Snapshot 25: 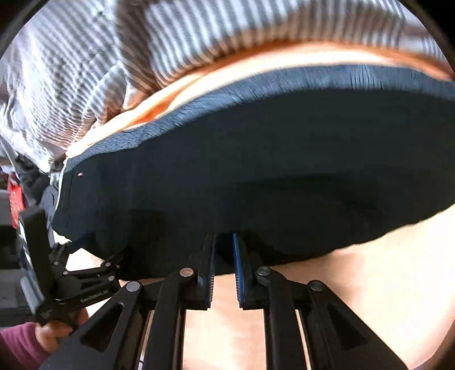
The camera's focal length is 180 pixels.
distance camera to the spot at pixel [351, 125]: 11cm
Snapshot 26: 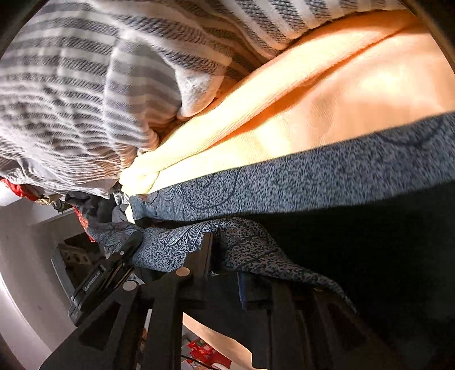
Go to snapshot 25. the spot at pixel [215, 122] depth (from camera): 16cm
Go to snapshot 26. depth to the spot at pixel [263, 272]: 7cm
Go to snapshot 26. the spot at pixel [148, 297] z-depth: 6cm
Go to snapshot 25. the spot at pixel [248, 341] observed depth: 12cm
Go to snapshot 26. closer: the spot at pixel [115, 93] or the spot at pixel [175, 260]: the spot at pixel [115, 93]
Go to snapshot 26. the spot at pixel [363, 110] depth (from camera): 6cm
